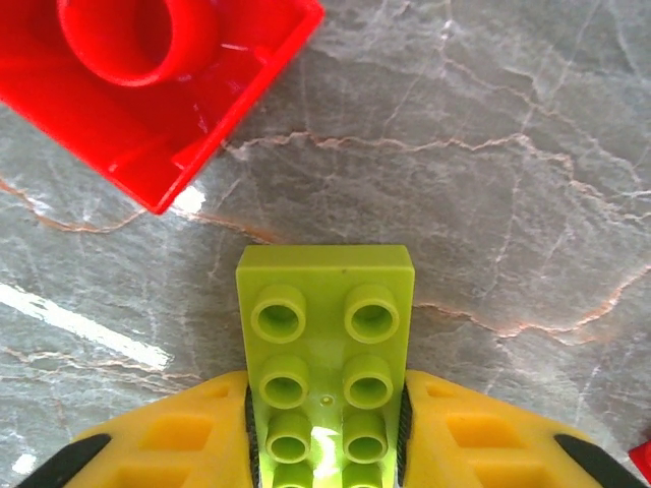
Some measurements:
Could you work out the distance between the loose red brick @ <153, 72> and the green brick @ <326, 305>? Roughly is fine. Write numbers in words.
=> four centimetres
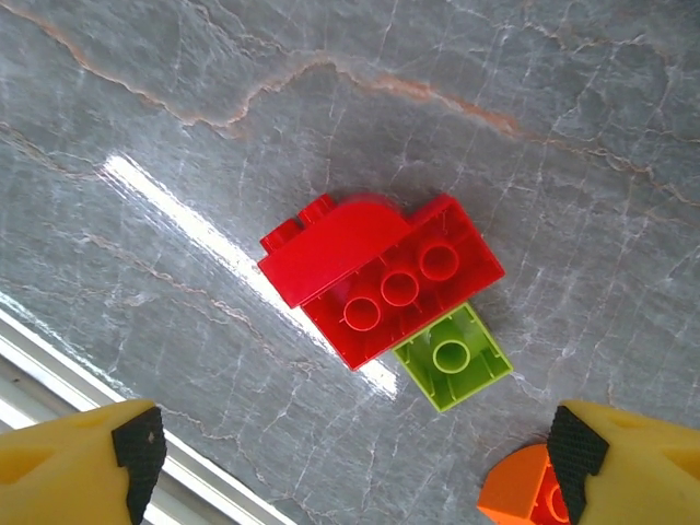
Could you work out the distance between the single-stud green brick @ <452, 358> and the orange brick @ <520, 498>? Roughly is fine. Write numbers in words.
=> six centimetres
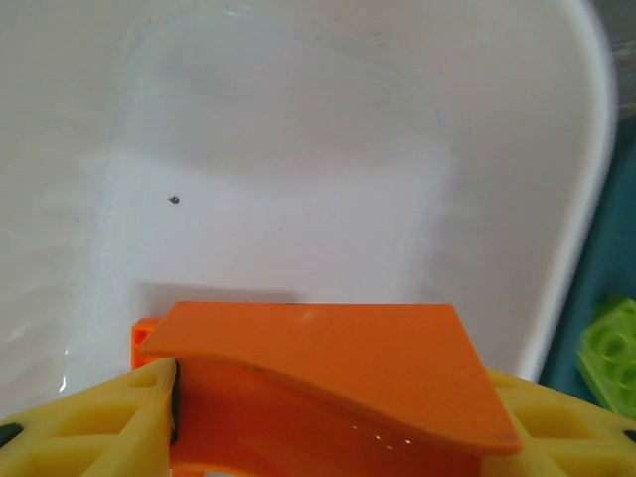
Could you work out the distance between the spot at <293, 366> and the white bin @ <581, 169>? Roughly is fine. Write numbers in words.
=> nine centimetres
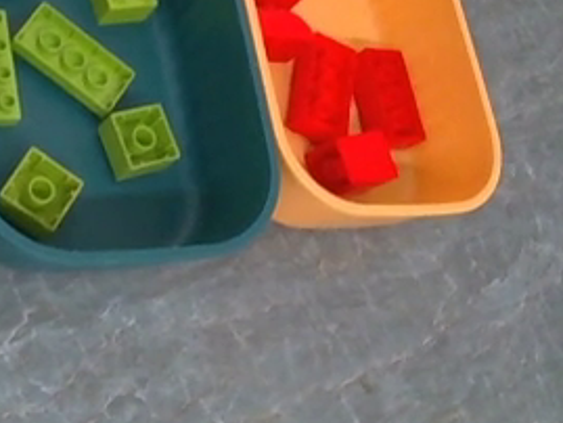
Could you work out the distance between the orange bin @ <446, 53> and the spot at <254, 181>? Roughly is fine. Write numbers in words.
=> nineteen centimetres
